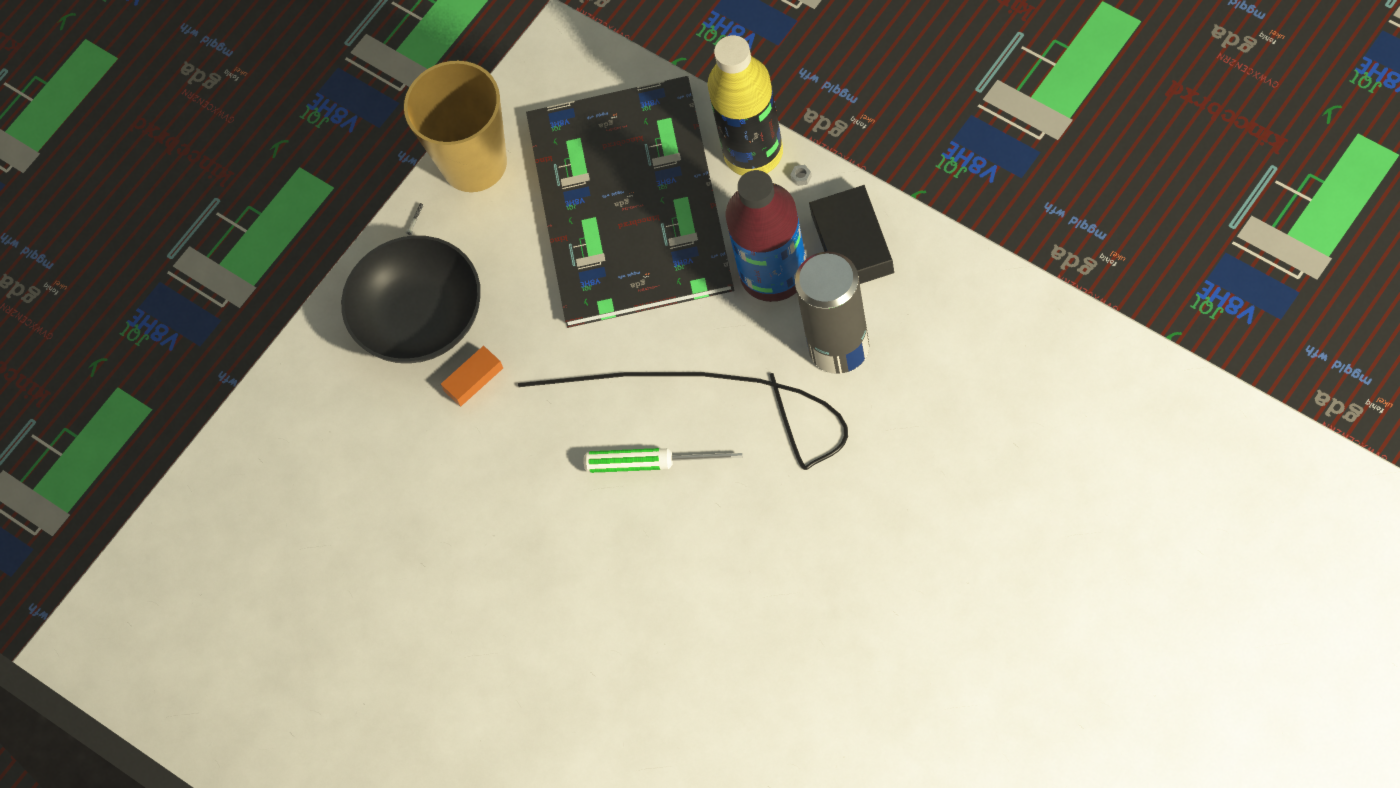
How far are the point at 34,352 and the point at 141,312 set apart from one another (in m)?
0.127

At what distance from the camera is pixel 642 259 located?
2.833 m

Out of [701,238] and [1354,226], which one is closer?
[701,238]

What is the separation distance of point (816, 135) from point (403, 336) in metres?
0.870

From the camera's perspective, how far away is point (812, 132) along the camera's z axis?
3.578 meters

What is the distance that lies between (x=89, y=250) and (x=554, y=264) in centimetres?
96.7

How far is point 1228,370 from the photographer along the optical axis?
133.50 inches

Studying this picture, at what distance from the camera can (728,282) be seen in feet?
9.227

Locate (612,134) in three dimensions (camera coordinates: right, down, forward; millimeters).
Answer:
(-79, -235, 2892)

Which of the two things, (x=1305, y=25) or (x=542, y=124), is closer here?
(x=542, y=124)

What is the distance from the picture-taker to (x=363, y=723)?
2687mm

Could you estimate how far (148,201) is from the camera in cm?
364.4

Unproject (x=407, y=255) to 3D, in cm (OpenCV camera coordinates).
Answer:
(-26.1, -12.4, 285.4)

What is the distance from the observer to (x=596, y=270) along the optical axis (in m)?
2.833

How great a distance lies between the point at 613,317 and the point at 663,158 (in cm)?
15.9

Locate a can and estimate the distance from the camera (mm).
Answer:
[832, 312], 2664 mm

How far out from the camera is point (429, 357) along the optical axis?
2.789m

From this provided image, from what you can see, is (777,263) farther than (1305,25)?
No
